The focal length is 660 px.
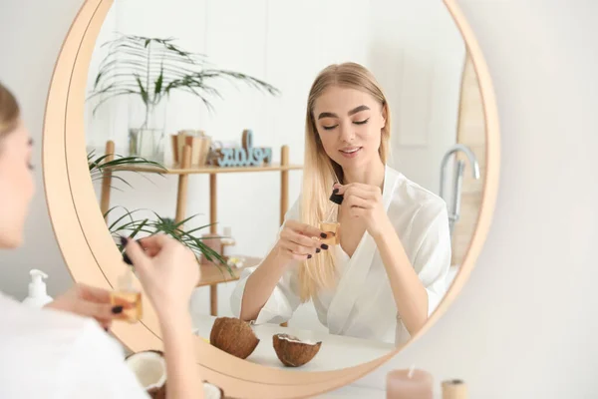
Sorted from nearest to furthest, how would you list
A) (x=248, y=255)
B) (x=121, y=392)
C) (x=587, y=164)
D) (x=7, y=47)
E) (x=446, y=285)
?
(x=121, y=392), (x=587, y=164), (x=446, y=285), (x=7, y=47), (x=248, y=255)

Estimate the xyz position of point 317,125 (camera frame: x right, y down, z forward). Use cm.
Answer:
(3, -12, 105)

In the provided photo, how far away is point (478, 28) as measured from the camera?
663mm

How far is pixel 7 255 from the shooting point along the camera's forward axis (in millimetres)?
1051

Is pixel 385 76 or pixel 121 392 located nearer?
pixel 121 392

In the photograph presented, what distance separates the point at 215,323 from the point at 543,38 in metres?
0.62

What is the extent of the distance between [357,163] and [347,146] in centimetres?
3

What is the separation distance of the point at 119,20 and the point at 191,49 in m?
0.17

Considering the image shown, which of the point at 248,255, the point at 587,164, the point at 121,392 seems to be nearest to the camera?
the point at 121,392

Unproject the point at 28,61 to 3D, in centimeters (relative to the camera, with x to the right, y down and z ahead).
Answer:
(-40, -20, 98)

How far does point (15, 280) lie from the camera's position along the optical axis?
3.44 ft

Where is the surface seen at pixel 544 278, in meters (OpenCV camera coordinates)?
(0.24, 0.08, 0.66)

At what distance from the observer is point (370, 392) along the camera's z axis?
0.76m

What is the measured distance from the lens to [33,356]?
46 cm

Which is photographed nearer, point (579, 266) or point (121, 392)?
point (121, 392)

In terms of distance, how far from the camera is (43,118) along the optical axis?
38.0 inches

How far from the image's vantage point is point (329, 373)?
0.84 metres

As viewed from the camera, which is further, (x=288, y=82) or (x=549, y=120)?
(x=288, y=82)

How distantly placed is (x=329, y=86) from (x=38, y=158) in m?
0.45

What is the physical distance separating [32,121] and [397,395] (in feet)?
2.22

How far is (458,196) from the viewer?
3.41 ft

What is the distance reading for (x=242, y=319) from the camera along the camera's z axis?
1.08m

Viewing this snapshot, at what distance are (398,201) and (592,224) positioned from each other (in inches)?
14.9
